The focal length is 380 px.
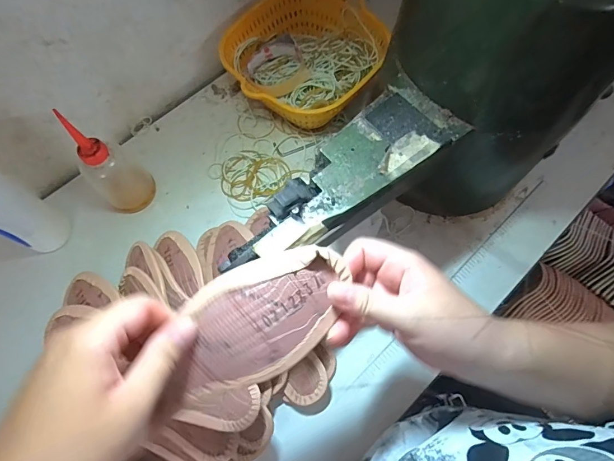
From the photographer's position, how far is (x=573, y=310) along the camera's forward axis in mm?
884

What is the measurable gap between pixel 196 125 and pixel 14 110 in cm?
21.5

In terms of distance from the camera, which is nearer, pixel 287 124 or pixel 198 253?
pixel 198 253

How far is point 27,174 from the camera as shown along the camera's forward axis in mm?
501

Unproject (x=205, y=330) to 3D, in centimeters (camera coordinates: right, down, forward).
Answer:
(-6.7, 6.5, 25.3)

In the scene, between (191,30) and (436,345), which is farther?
(191,30)

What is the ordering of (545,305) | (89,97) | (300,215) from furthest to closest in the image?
(545,305), (89,97), (300,215)

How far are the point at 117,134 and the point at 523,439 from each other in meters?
0.579

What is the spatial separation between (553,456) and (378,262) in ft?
0.507

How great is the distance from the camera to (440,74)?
0.330 m

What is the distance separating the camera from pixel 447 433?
0.298 metres

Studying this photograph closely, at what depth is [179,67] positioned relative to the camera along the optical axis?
1.807 ft

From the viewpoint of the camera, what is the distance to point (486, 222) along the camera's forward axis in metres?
0.508

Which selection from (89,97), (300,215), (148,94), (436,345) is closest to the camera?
(436,345)

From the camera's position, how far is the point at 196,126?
570 millimetres

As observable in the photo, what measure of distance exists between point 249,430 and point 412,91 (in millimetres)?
377

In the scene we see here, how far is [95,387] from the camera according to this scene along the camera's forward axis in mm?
200

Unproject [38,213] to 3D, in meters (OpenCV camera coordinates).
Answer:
(-0.318, -0.021, 0.460)

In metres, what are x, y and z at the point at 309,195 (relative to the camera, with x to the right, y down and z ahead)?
(0.003, -0.031, 0.330)

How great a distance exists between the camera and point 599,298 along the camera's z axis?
888mm

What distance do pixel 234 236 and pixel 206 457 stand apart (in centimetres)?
23.8

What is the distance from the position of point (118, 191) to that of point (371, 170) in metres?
0.342

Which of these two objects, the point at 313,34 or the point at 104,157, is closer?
the point at 104,157
